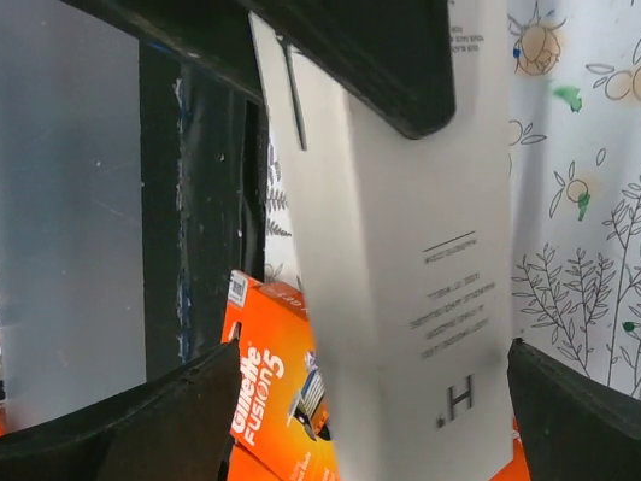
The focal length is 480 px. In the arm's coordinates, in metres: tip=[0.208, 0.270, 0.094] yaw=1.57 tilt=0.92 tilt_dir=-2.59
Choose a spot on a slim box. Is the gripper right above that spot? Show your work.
Slim box: pixel (403, 301)
Spot straight below the gripper: (374, 354)
Gap right in the picture ≈ 0.022 m
Gap up in the picture ≈ 0.021 m
Picture right, in the arm's axes = (cos(yaw), sin(yaw)) = (cos(1.57), sin(1.57)) = (0.001, 1.000)
Picture up, in the arm's axes = (-sin(yaw), cos(yaw)) = (-1.000, 0.001)
Move = gap right * picture right + gap up * picture up = 0.022 * (0.001, 1.000) + 0.021 * (-1.000, 0.001) = (-0.021, 0.022) m
New position = tip + move = (0.208, 0.270) + (-0.021, 0.022) = (0.187, 0.292) m
Length of the move = sqrt((-0.021)^2 + 0.022^2) = 0.030 m
Lined up (within 0.02 m)? 0.030 >= 0.02, so no
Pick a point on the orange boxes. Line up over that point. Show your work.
Orange boxes: pixel (276, 398)
Spot straight below the gripper: (374, 354)
Gap right in the picture ≈ -0.112 m
Gap up in the picture ≈ -0.056 m
Picture right, in the arm's axes = (cos(yaw), sin(yaw)) = (cos(1.57), sin(1.57)) = (0.001, 1.000)
Picture up, in the arm's axes = (-sin(yaw), cos(yaw)) = (-1.000, 0.001)
Move = gap right * picture right + gap up * picture up = -0.112 * (0.001, 1.000) + (-0.056) * (-1.000, 0.001) = (0.056, -0.112) m
New position = tip + move = (0.208, 0.270) + (0.056, -0.112) = (0.264, 0.158) m
Length of the move = sqrt(0.056^2 + (-0.112)^2) = 0.125 m
Lined up before moving (within 0.02 m)? 0.125 >= 0.02, so no
